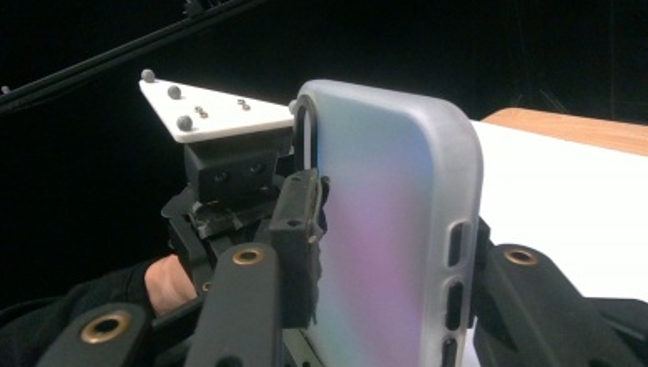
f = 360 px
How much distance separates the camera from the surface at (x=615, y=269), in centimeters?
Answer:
Approx. 28.8cm.
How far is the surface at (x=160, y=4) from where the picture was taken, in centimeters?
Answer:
Approx. 92.1cm.
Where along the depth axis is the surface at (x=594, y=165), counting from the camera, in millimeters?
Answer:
Approx. 406mm.
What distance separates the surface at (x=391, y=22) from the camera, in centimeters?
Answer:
Approx. 117.6cm.
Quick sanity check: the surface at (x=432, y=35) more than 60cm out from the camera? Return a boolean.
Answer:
True
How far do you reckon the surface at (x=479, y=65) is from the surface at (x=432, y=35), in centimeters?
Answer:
Approx. 26.0cm.
